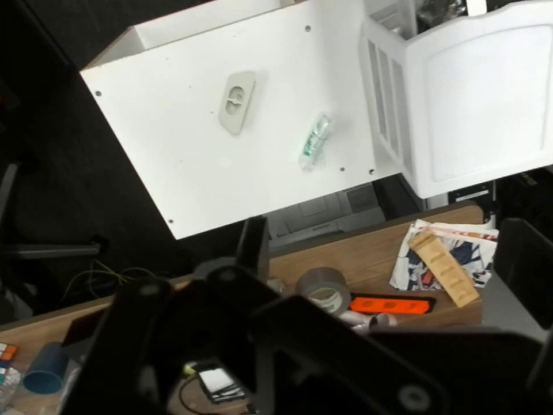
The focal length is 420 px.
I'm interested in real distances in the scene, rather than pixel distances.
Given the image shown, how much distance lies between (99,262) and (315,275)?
108.1 cm

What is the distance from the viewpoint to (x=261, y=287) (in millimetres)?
109

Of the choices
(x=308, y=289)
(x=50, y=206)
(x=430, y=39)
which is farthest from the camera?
(x=50, y=206)

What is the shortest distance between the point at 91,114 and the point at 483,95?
127.1cm

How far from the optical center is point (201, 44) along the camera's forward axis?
570mm

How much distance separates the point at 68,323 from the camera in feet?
2.724

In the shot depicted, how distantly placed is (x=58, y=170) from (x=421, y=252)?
125.3cm

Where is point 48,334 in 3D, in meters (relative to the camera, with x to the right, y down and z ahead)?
(-0.432, 0.243, 0.841)

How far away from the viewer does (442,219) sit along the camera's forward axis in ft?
2.480

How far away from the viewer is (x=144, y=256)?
1.642 m

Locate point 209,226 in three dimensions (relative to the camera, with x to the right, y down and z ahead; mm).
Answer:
(-111, 32, 715)

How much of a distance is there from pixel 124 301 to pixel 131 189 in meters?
1.497

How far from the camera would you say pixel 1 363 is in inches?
34.29

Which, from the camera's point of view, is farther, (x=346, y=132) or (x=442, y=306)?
(x=442, y=306)

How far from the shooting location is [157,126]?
0.626 meters

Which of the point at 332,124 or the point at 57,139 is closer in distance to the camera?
the point at 332,124

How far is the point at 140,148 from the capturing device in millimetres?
642

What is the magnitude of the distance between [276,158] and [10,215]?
1123mm

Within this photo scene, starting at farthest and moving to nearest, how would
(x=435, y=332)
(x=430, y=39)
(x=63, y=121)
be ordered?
1. (x=63, y=121)
2. (x=430, y=39)
3. (x=435, y=332)

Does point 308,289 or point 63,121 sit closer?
point 308,289

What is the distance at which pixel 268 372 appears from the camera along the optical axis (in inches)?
3.83

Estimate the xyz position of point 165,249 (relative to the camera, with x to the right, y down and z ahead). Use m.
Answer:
(-0.415, 0.160, 1.627)

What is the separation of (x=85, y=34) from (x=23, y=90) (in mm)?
242
